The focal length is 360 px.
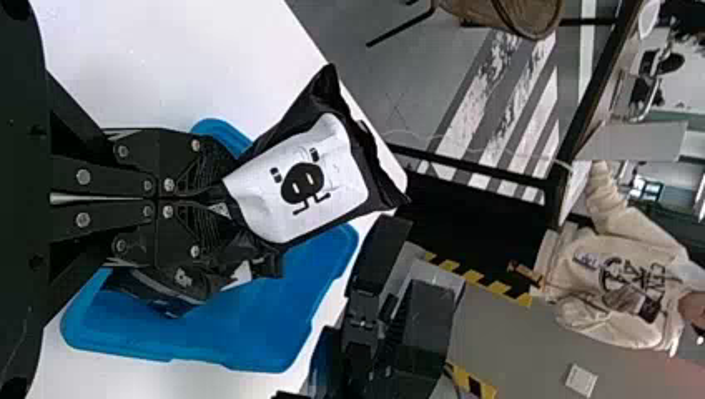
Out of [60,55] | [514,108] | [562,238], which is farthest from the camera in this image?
[514,108]

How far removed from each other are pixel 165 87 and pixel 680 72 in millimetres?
10648

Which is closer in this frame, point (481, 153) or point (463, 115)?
point (463, 115)

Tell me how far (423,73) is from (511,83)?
1.475 m

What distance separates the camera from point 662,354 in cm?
181.4

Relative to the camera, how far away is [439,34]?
2.087 metres

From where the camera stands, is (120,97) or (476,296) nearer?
(120,97)

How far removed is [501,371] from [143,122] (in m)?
2.344

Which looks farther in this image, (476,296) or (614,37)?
(476,296)

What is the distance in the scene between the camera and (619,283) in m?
1.303

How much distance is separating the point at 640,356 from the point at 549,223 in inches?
48.23

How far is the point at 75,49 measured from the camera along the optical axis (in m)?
0.309

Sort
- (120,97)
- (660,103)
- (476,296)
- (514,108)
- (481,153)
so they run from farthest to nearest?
(660,103) > (514,108) > (481,153) > (476,296) > (120,97)

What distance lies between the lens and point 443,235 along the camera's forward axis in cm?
173.5

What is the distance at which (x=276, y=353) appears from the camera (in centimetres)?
51.8

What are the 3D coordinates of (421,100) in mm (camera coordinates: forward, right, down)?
(2137, 407, -580)

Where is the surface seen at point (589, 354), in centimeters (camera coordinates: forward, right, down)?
(195.1, 129.4, 86.1)

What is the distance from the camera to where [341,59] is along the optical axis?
1569 mm

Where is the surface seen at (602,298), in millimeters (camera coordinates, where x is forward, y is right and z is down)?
(1315, 921, 371)

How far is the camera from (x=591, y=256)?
1.367 metres

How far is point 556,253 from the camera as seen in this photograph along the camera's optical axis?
1432mm

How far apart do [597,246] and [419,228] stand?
74.8 centimetres

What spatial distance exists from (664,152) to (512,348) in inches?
60.83
